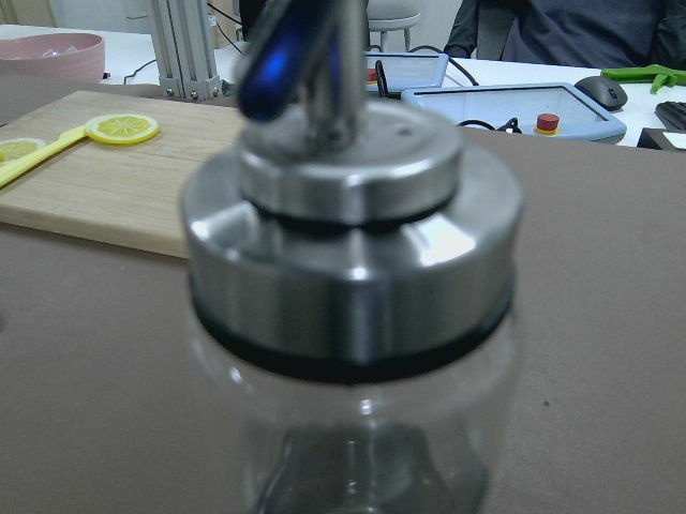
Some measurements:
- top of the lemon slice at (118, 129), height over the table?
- 2.6 cm
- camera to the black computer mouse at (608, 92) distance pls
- 85.1 cm
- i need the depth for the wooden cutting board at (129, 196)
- 37.4 cm
